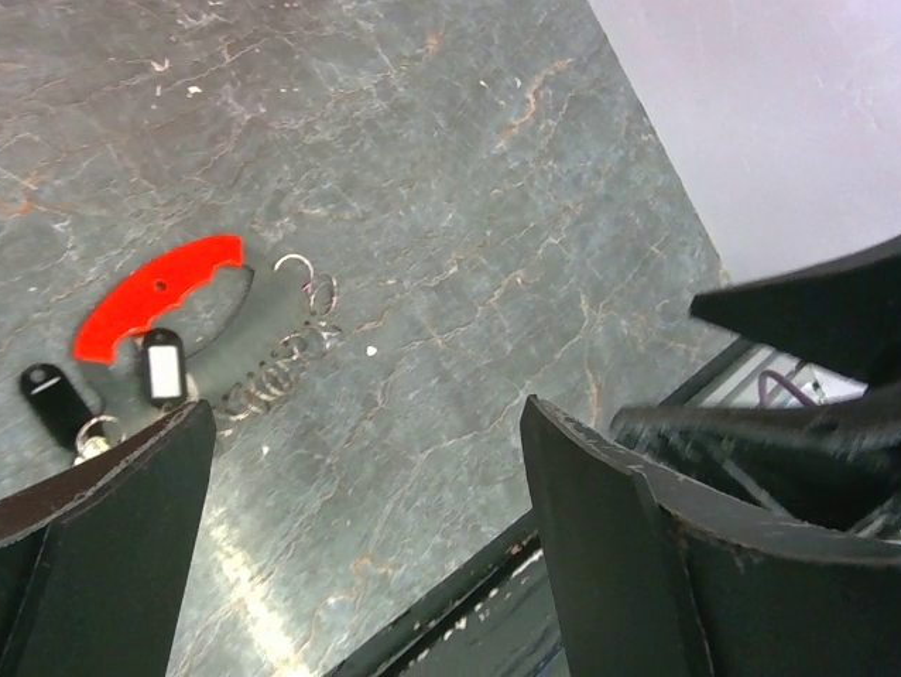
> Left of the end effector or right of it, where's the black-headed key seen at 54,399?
left
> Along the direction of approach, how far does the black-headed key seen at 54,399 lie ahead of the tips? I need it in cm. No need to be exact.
9
